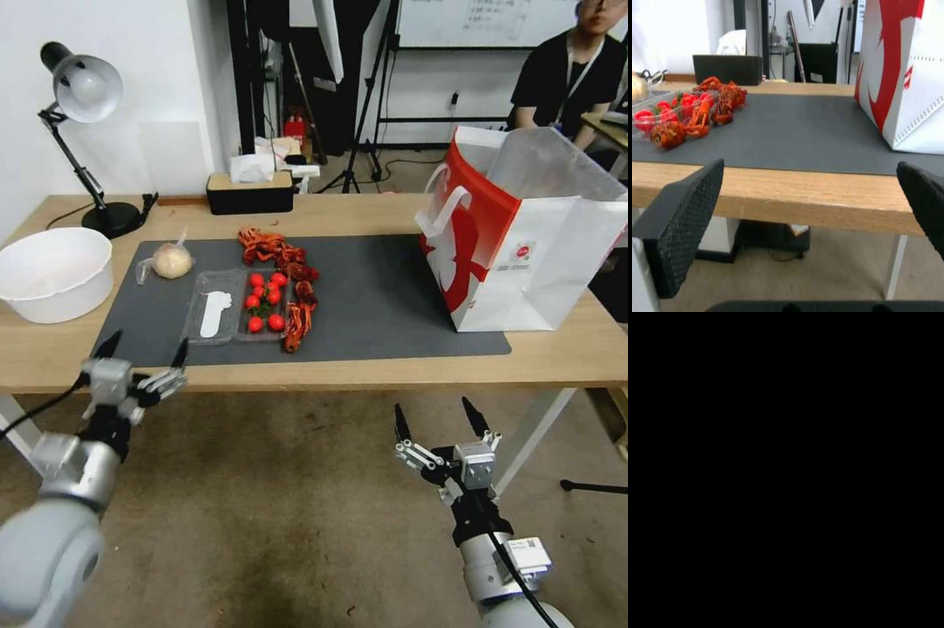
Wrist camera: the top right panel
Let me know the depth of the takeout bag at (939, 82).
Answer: 26.6 cm
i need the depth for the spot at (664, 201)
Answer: 8.1 cm
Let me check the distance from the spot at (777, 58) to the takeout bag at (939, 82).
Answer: 168.6 cm
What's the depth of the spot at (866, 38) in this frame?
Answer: 41.2 cm
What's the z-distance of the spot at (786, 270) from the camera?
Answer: 115.2 cm
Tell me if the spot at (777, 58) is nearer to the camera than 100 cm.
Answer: No
